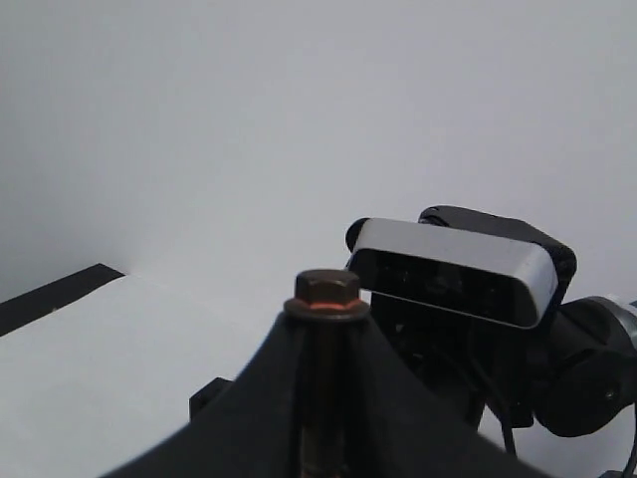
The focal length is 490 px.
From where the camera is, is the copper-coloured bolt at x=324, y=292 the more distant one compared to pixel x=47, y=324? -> no
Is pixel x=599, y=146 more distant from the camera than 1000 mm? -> no
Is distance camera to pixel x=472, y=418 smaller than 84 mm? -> no
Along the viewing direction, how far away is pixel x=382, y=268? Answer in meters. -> 0.194 m
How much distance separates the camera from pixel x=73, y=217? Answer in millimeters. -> 824 mm
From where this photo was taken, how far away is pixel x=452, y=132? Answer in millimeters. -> 642 mm
